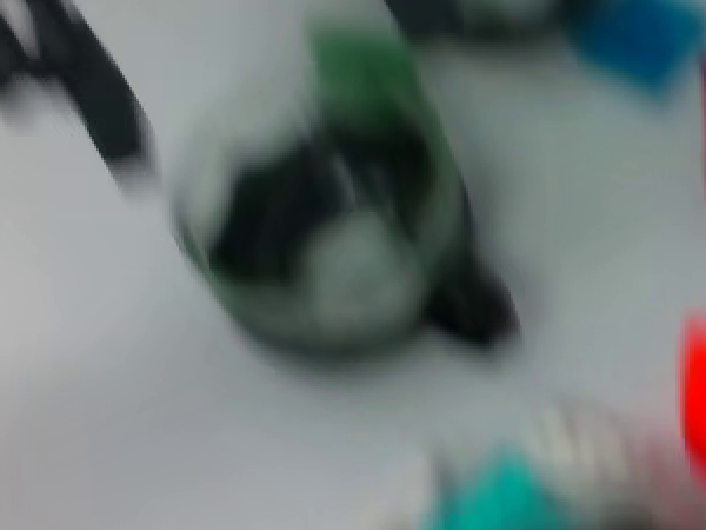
<question>Depth difference? the spot at [238, 88] vs. the spot at [591, 477]. A rough figure will do.</question>
<answer>Roughly 118 mm.</answer>
<question>What's the spatial distance between the spot at [201, 323] and the spot at [655, 394]? A rough figure will do.</question>
<answer>Roughly 139 mm.</answer>
<question>Is the spot at [201, 323] nearer to the camera than the spot at [655, 394], or the other way round?</question>
<answer>The spot at [655, 394].</answer>
<question>Give the depth of the spot at [149, 507] relative to the camera. A rough figure will do.</question>
<answer>Roughly 407 mm.</answer>
<question>how far is it the spot at [648, 135] to the spot at [318, 354]
A rough figure will do.</question>
<answer>Roughly 121 mm.</answer>
